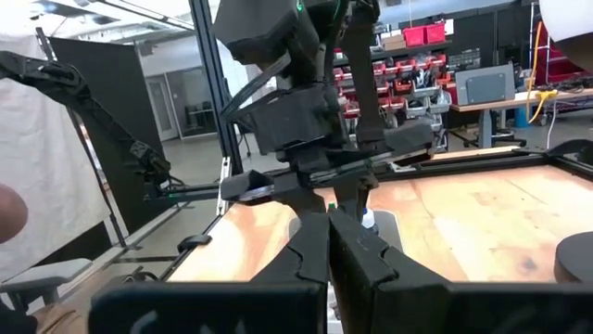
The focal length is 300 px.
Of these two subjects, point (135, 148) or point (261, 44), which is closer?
point (261, 44)

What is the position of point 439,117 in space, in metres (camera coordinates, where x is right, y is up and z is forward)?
(0.971, 0.349, 2.047)

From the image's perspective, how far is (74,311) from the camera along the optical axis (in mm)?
494

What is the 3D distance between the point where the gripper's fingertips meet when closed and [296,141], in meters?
0.13

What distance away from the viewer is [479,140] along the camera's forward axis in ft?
7.88

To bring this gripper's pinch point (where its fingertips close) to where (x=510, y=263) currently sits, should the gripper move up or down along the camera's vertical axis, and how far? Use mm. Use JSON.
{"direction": "down", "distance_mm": 98}

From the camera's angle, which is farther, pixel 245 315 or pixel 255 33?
pixel 255 33

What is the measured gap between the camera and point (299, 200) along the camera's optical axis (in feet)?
0.82

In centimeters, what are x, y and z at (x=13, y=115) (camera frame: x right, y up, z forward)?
(-170.3, 31.7, 178.6)

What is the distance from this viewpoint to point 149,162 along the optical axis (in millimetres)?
797

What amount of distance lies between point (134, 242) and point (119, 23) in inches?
126.53

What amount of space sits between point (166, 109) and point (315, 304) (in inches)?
205.68

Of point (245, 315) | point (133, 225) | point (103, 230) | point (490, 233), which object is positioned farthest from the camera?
point (133, 225)

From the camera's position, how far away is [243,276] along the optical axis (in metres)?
0.44

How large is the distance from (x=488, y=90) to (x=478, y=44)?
6.836ft

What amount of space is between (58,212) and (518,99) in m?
3.09

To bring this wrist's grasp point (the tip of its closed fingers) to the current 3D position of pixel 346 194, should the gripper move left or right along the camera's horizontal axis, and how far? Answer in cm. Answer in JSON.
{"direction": "right", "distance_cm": 3.0}

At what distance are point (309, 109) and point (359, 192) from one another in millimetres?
86

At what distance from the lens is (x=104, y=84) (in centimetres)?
231.7

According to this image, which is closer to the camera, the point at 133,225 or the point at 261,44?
the point at 261,44

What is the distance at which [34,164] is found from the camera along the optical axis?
1872 millimetres

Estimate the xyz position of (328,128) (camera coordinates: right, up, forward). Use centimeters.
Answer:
(2.4, 3.1, 23.2)

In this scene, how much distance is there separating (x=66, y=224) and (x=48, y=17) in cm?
300.4

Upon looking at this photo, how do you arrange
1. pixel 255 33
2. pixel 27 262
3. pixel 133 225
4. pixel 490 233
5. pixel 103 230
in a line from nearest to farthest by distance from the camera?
pixel 255 33
pixel 490 233
pixel 27 262
pixel 103 230
pixel 133 225

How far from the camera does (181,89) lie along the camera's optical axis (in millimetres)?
4683

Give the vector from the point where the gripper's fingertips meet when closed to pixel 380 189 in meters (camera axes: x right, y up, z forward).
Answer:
(0.173, -0.029, 0.559)

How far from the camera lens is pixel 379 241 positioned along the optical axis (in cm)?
7.8
